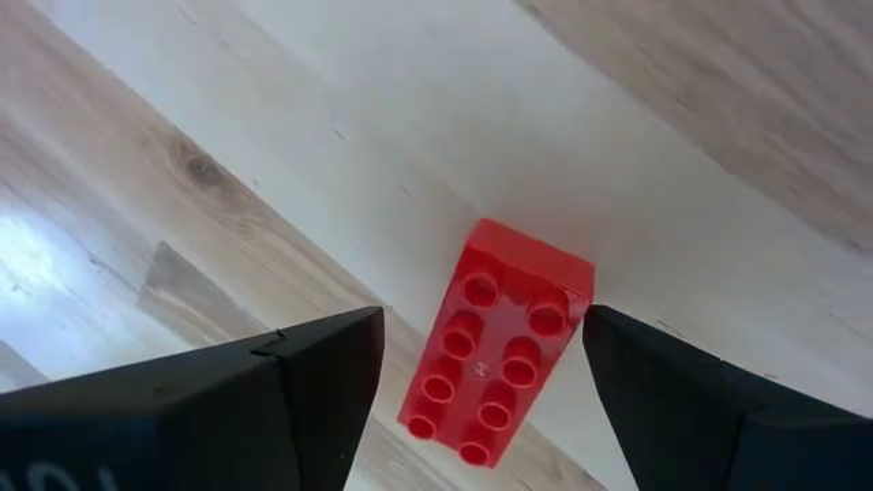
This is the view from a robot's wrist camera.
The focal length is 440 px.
**What's the span of the loose red brick along its longest direction?**
6.0cm.

**Give your best guess for how wide the loose red brick is.**
3.0cm.

**Estimate how far from the lens the loose red brick is.**
10.6cm.

